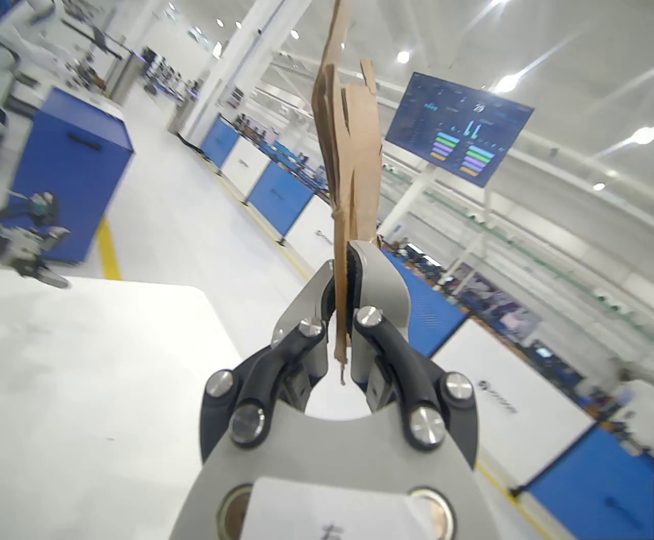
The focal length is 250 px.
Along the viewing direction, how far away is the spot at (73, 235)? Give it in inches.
50.8 inches
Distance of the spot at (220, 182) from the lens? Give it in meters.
5.582 meters
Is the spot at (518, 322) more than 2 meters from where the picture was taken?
yes
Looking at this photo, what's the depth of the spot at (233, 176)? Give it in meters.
5.231 meters
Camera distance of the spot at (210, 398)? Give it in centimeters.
6.8 centimeters
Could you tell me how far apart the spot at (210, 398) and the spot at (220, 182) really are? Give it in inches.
251.3 inches
